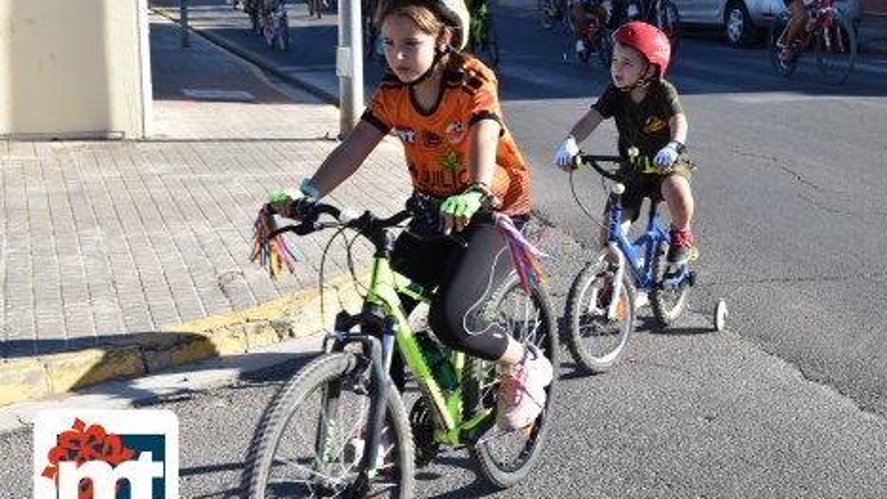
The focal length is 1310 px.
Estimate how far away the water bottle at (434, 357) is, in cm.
404.3
